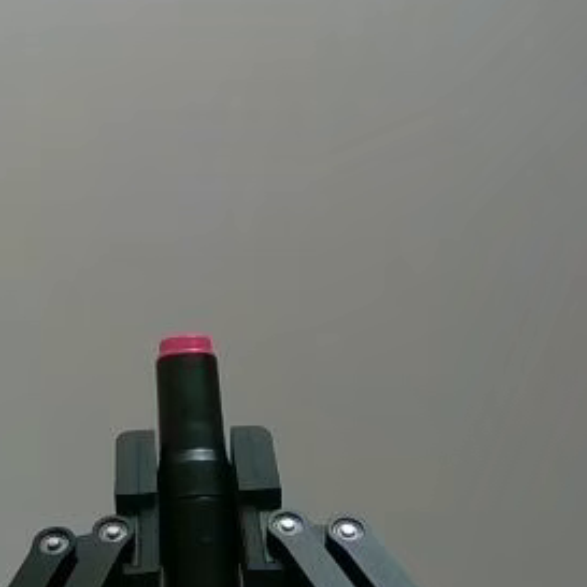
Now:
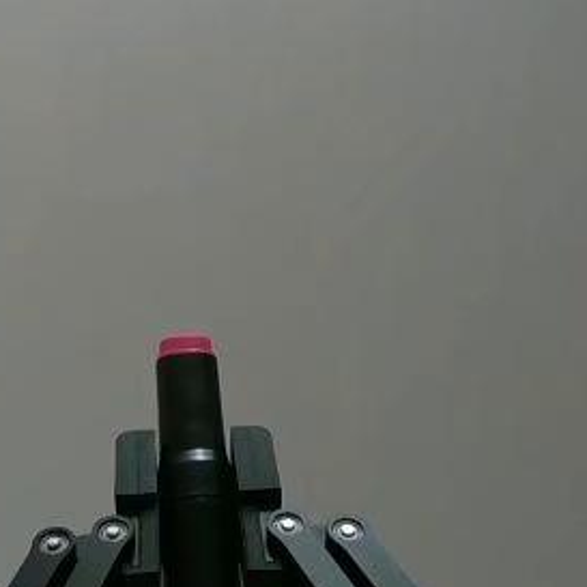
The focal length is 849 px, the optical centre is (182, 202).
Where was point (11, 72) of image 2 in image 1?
[81, 80]
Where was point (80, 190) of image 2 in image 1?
[149, 204]
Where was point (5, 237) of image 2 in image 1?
[70, 250]
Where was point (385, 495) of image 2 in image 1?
[461, 530]
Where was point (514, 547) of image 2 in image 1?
out of view
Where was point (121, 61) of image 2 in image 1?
[195, 71]
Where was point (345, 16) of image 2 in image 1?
[433, 27]
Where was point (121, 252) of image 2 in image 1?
[190, 269]
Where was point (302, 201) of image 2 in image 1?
[382, 221]
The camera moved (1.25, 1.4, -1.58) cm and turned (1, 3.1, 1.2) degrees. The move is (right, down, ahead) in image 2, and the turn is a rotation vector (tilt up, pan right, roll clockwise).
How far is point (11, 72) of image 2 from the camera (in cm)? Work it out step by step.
Match in image 1: (81, 80)
Lens distortion: small
With the camera's turn undone = (81, 80) rotated by (-1, -3.1, -1.2) degrees = (32, 97)
Disparity in y = 97 − 72 = 25 px
Pixels from centre = 97 − 202 = -105 px
Depth = (focal length × move down − pixels from centre × move ahead) / disparity = (849 × 1.4 − (-105) × (-1.58)) / 25 = (1188.6 − 165.9) / 25 = 1022.7 / 25 = 40.9 cm
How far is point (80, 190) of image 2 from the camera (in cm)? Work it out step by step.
Match in image 1: (149, 204)
Lens distortion: small
With the camera's turn undone = (149, 204) rotated by (-1, -3.1, -1.2) degrees = (103, 220)
Disparity in y = 220 − 190 = 30 px
Pixels from centre = 220 − 202 = 18 px
Depth = (focal length × move down − pixels from centre × move ahead) / disparity = (849 × 1.4 − 18 × (-1.58)) / 30 = (1188.6 − (-28.44)) / 30 = 1217.04 / 30 = 40.6 cm
